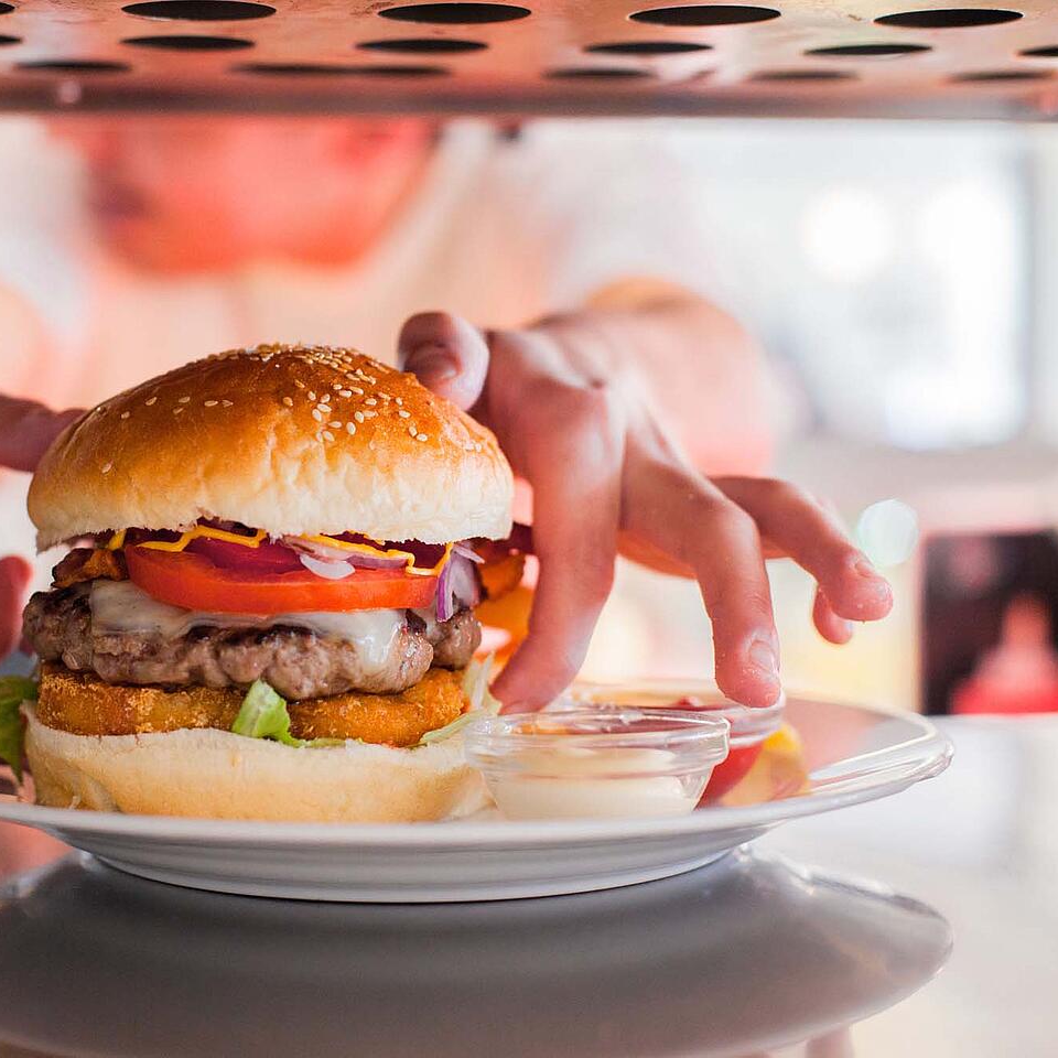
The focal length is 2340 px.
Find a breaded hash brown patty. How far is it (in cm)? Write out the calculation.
Position in the image: (225, 703)
Edges: (38, 703), (460, 712)
Size in the image = √((460 − 38)² + (712 − 703)²) = 422 px
Real size ≈ 10.6 cm
Distance = focal length × real size / size in the image = 2340 × 10.6 / 422 = 58.8 cm
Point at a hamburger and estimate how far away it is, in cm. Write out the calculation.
Position in the image: (258, 596)
Edges: (34, 791), (473, 421)
Size in the image = √((473 − 34)² + (791 − 421)²) = 574 px
Real size ≈ 14.5 cm
Distance = focal length × real size / size in the image = 2340 × 14.5 / 574 = 59.1 cm
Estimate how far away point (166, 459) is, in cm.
59.2
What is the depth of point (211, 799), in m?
0.573
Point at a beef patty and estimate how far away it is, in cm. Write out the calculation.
Position in the image: (243, 652)
Edges: (23, 636), (467, 661)
Size in the image = √((467 − 23)² + (661 − 636)²) = 445 px
Real size ≈ 11.2 cm
Distance = focal length × real size / size in the image = 2340 × 11.2 / 445 = 58.9 cm
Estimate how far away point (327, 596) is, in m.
0.589
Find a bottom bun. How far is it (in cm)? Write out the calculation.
Position in the image: (249, 776)
Edges: (30, 766), (484, 789)
Size in the image = √((484 − 30)² + (789 − 766)²) = 455 px
Real size ≈ 11.2 cm
Distance = focal length × real size / size in the image = 2340 × 11.2 / 455 = 57.6 cm
